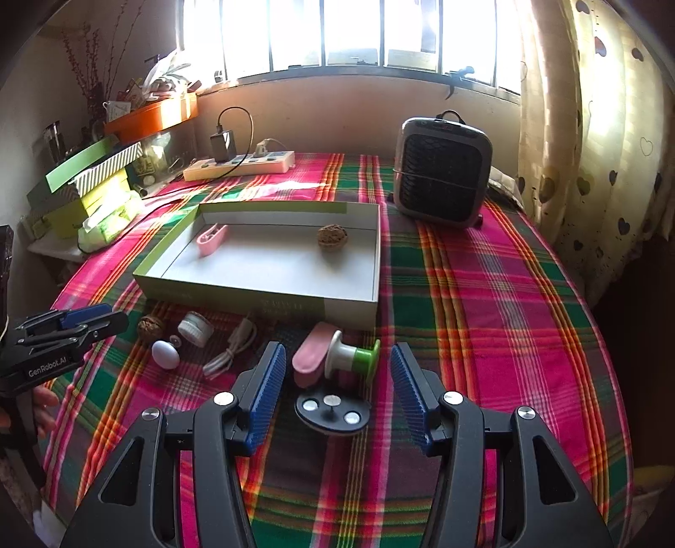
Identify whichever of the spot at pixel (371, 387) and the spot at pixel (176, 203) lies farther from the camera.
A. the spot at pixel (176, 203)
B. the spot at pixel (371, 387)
A
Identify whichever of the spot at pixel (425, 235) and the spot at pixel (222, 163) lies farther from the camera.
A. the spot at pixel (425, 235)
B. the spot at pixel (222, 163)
B
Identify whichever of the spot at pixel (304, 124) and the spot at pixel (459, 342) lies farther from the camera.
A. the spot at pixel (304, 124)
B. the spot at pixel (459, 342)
A
